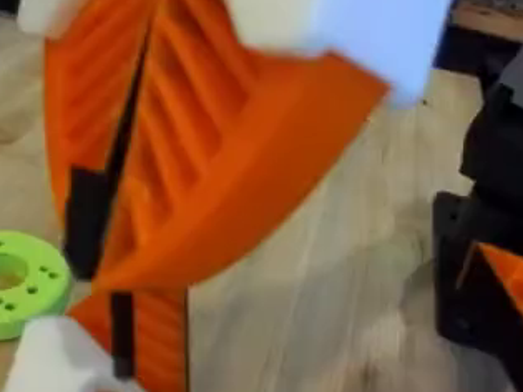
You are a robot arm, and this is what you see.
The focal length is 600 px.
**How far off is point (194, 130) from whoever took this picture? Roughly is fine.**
12 centimetres

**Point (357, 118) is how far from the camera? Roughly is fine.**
11 centimetres

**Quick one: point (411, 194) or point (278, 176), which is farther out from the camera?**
point (411, 194)

